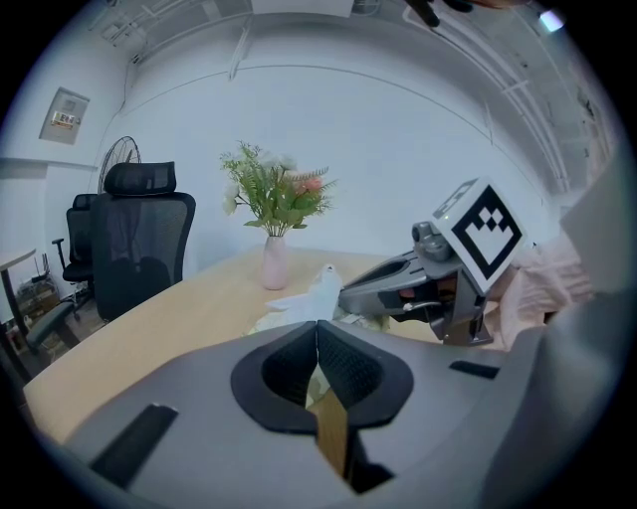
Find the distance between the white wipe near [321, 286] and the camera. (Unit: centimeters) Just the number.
15.6
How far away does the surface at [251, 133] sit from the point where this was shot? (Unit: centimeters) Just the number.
74.8
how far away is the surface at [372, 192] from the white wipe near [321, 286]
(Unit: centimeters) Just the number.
87.8
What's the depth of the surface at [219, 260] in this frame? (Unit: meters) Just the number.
0.879
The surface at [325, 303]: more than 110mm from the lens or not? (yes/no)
Yes
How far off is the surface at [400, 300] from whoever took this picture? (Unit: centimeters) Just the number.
12.0
